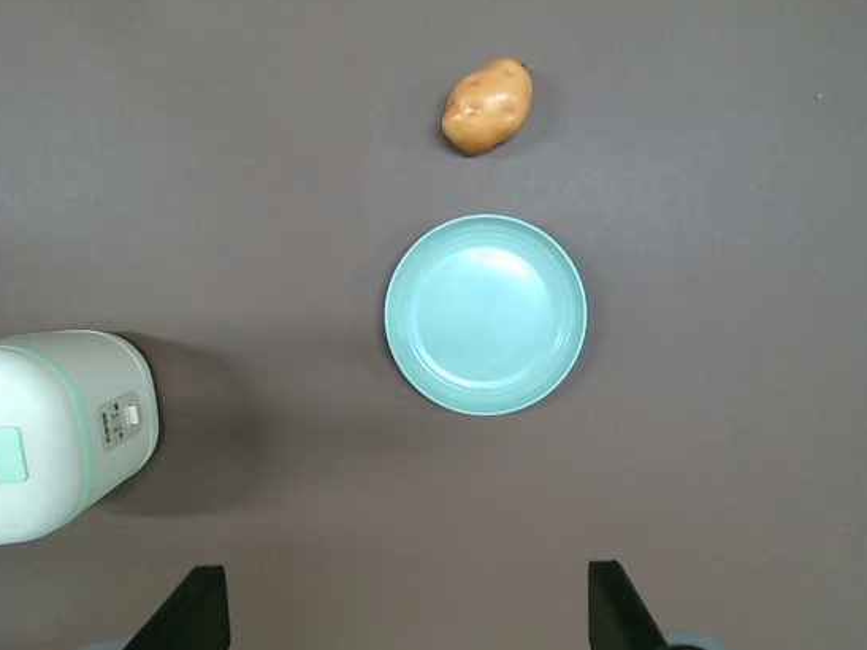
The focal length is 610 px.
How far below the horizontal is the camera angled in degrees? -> 83
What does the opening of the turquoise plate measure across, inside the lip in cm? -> 18.4
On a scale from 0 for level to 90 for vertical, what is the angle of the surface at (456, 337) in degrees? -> 1
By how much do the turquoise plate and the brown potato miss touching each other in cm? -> 5.5
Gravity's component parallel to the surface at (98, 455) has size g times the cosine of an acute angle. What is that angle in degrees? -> 3
